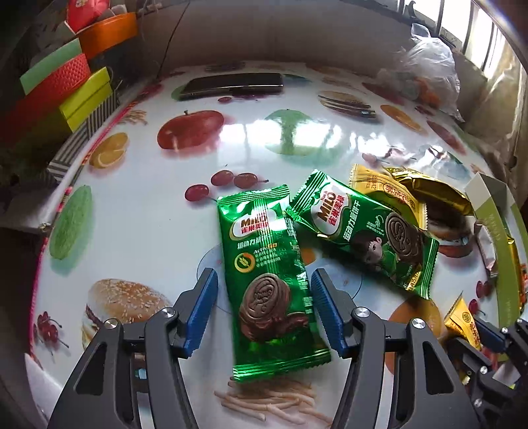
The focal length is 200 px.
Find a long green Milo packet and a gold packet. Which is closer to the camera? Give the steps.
Long green Milo packet: pixel (276, 335), depth ≈ 9.7 cm
Gold packet: pixel (376, 185), depth ≈ 14.3 cm
Depths: 9.7 < 14.3
Closer: long green Milo packet
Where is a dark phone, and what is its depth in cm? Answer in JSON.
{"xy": [239, 82], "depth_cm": 26.2}
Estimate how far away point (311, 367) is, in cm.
8.8
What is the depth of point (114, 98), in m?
0.270
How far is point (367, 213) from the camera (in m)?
0.130
